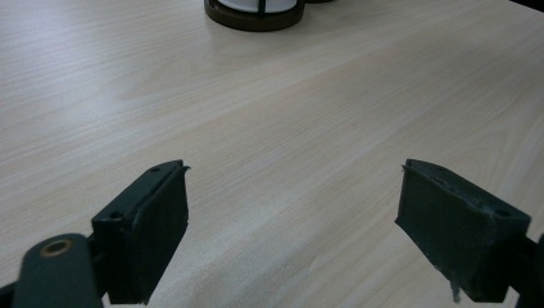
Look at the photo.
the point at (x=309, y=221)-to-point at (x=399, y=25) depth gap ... 17cm
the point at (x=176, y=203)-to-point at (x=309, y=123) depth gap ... 11cm
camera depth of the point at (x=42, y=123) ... 17cm
